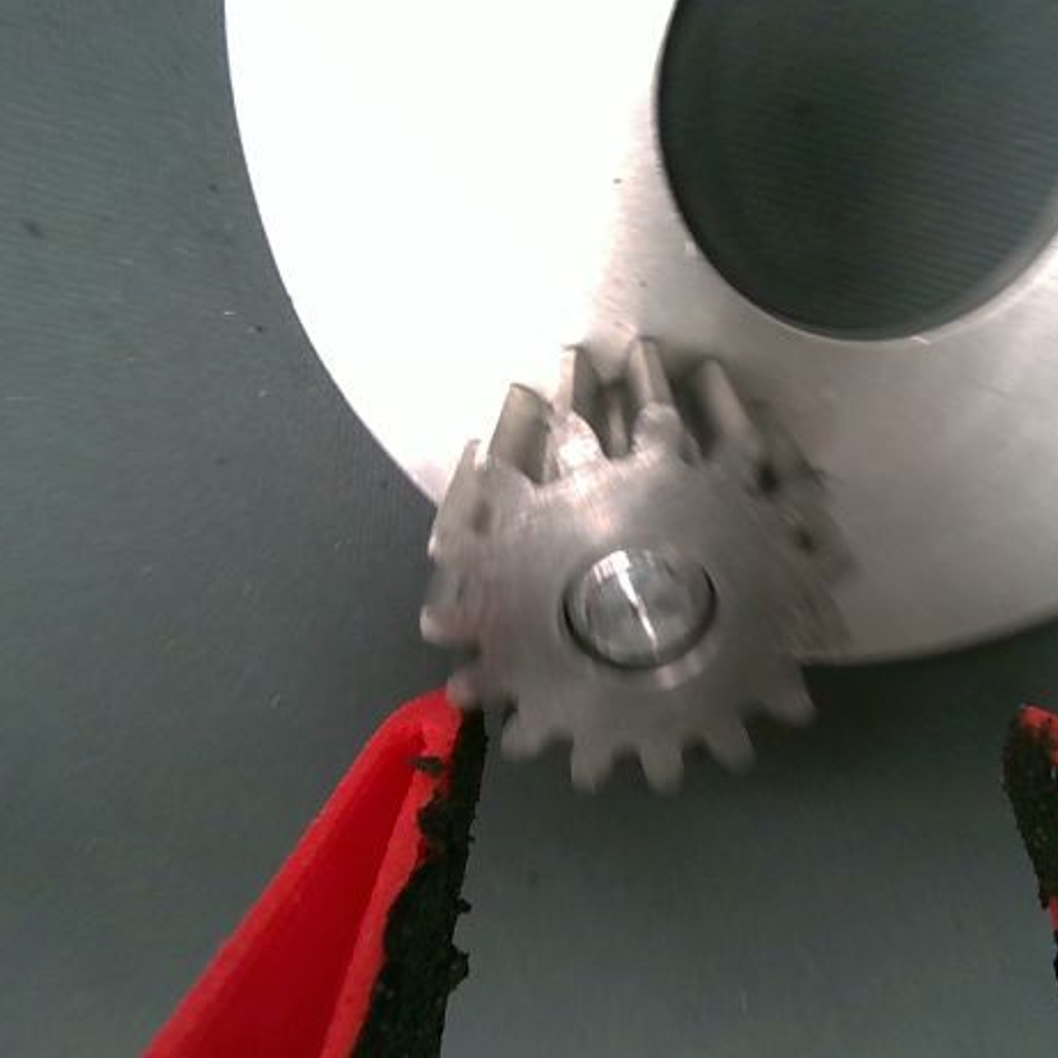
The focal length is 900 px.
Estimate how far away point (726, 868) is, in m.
0.148
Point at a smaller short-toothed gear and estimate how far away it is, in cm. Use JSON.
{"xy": [636, 597], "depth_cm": 8.5}
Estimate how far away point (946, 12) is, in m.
0.099
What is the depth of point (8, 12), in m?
0.094
